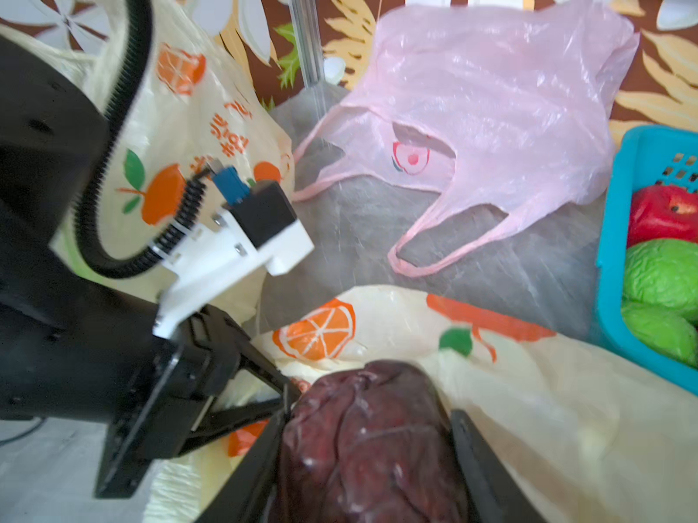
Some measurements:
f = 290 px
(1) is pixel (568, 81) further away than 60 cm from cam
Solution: no
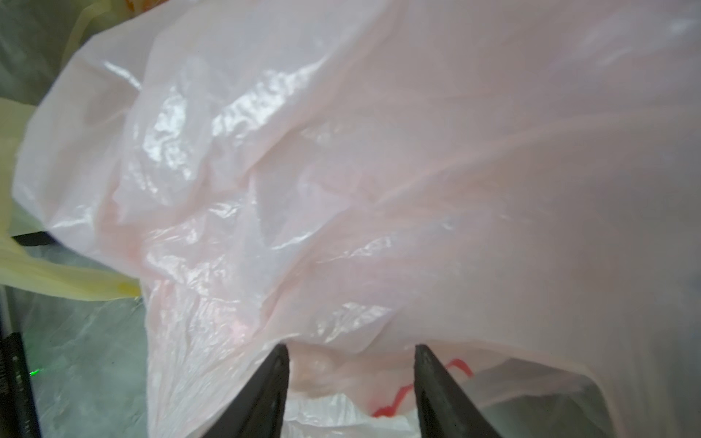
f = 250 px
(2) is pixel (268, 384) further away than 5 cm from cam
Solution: yes
